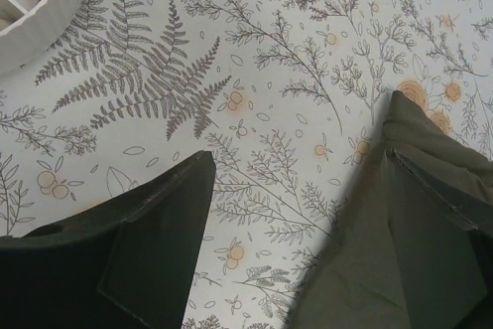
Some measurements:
Operator: left shift needed to align gripper with the olive-green cloth at (350, 303)? Answer yes or no.
Robot: no
